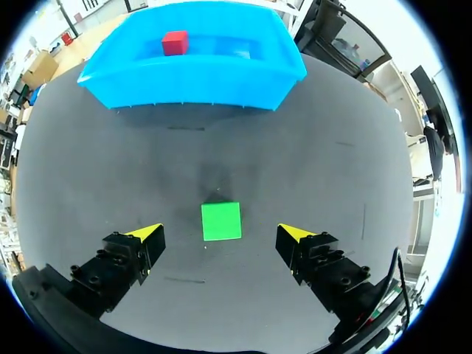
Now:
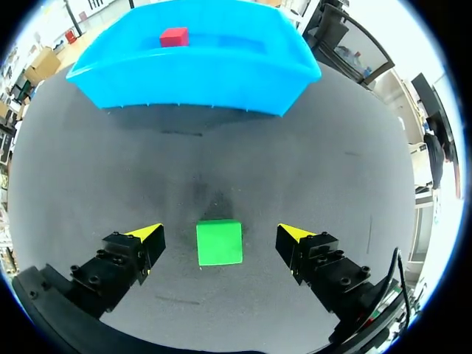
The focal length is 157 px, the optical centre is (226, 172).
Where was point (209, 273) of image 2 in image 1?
[213, 253]
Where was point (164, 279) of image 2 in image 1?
[172, 261]
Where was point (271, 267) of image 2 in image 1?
[269, 247]
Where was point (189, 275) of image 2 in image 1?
[195, 255]
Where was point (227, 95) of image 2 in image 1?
[225, 94]
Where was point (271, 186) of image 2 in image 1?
[266, 174]
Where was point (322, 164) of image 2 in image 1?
[314, 153]
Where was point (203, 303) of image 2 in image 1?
[208, 283]
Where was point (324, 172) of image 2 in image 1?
[316, 161]
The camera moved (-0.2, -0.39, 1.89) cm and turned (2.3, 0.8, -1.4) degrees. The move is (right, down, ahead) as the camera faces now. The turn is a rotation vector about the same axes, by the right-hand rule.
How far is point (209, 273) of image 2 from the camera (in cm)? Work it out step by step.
Match in image 1: (213, 253)
Lens distortion: too large to triangulate
Estimated depth ≈ 11.2 cm
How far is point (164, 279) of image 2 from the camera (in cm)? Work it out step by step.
Match in image 1: (172, 261)
Lens distortion: too large to triangulate
Estimated depth ≈ 10.5 cm
